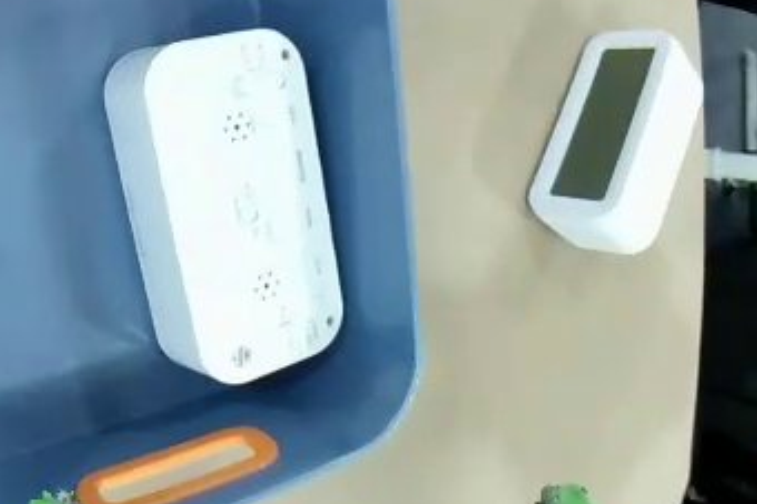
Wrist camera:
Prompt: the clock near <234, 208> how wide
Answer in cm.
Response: Around 8.0 cm, I'd say.

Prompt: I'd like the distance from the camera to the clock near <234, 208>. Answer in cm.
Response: Approximately 31.1 cm.

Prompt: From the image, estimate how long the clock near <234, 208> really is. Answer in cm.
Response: I'd guess 13.7 cm.

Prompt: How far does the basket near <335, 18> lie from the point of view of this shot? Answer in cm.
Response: 31.7 cm from the camera.

